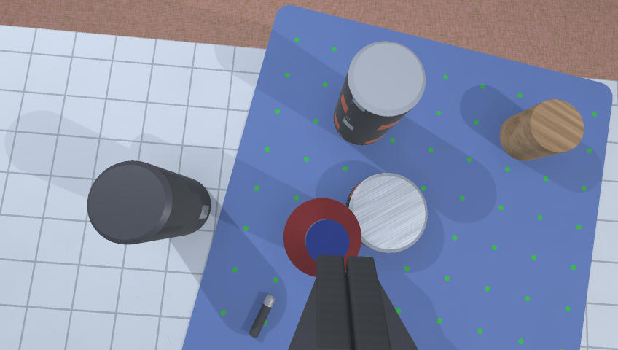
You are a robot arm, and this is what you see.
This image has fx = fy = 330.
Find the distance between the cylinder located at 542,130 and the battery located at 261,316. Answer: 356 mm
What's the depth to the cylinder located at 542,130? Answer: 340 mm
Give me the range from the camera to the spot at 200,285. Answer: 361 mm
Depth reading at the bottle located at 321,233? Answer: 222 mm
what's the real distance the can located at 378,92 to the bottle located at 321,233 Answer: 127 mm
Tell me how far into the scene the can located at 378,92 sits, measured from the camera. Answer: 267 mm
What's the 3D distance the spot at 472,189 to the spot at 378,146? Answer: 121 mm
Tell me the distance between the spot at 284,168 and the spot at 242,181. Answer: 51 mm
